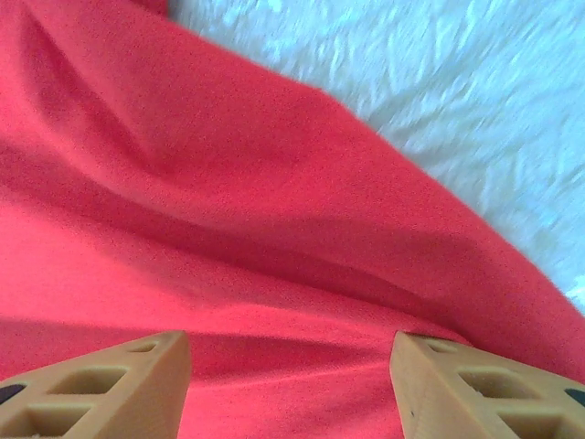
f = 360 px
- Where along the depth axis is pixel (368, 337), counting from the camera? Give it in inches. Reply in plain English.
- About 3.6 inches from the camera.
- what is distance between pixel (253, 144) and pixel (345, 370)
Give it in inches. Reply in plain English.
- ~2.6 inches
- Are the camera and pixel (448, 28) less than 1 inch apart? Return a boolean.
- False
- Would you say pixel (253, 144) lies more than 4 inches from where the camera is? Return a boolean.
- False
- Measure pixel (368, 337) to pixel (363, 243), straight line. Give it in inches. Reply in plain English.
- Roughly 1.0 inches.
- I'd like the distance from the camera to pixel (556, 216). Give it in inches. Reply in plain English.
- Around 2.9 inches.
